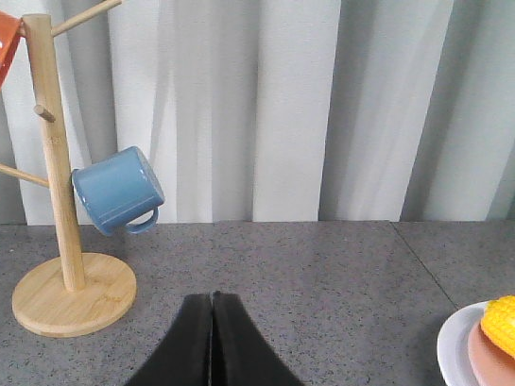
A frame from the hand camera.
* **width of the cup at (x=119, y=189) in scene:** 7.4 centimetres
